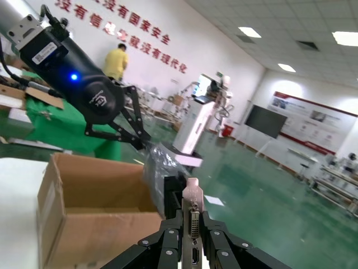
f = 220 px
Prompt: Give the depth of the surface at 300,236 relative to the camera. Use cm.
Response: 296.8 cm

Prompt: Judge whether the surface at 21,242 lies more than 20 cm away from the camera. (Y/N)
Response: Y

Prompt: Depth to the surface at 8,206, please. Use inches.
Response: 21.5 in

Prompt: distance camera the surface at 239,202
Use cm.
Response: 322.9 cm

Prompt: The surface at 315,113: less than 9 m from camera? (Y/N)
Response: Y

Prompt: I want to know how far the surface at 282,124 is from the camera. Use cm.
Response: 662.3 cm

